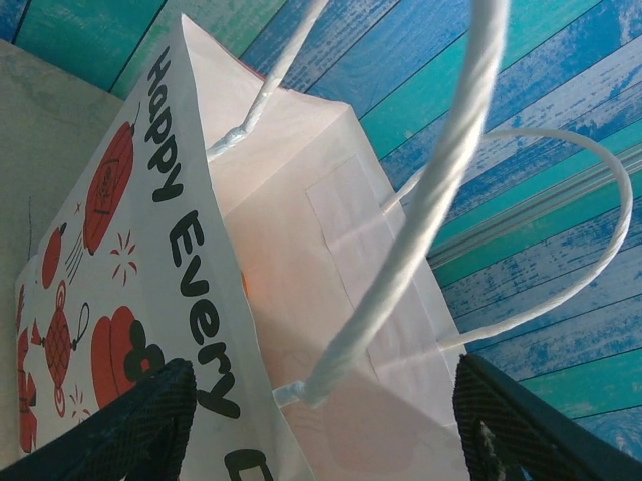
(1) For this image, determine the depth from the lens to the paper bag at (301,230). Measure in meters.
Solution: Roughly 0.258 m
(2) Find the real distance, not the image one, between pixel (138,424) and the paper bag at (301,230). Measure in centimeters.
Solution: Roughly 19.5 cm
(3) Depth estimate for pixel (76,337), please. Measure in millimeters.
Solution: Roughly 179 mm
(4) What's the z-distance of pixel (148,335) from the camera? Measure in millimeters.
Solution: Roughly 137 mm
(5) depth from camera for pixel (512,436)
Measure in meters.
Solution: Roughly 0.067 m
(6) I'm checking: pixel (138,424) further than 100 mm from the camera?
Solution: Nope
